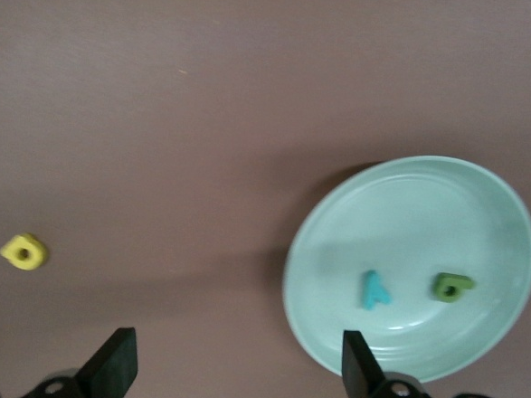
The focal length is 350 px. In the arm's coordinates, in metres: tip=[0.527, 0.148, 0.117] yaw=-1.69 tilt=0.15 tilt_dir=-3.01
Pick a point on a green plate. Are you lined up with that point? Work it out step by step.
Green plate: pixel (498, 210)
Going straight down, the gripper lands at: (244, 245)
Gap right in the picture ≈ 0.197 m
Gap up in the picture ≈ 0.031 m
Picture right, in the arm's axes = (cos(yaw), sin(yaw)) = (cos(-1.69), sin(-1.69)) = (-0.119, -0.993)
Picture up, in the arm's axes = (-sin(yaw), cos(yaw)) = (0.993, -0.119)
Move = gap right * picture right + gap up * picture up = 0.197 * (-0.119, -0.993) + 0.031 * (0.993, -0.119) = (0.007, -0.199) m
Goal = tip + move = (0.527, 0.148) + (0.007, -0.199) = (0.534, -0.051) m
Length of the move = sqrt(0.007^2 + (-0.199)^2) = 0.199 m
Lined up (within 0.02 m)? 0.199 >= 0.02, so no
